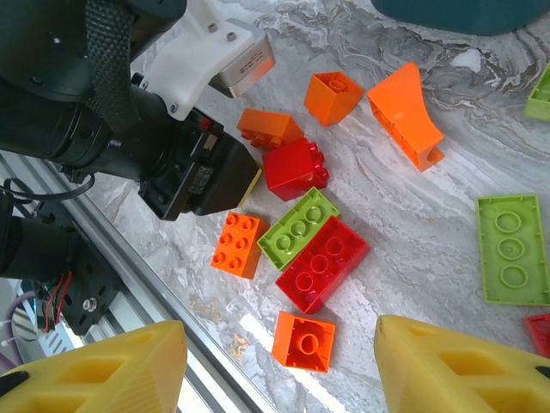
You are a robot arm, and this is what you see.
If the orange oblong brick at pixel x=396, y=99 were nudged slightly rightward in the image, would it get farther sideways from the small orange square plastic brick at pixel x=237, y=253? yes
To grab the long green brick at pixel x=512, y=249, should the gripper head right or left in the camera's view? right
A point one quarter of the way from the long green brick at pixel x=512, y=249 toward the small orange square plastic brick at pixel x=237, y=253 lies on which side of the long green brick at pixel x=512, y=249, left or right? left
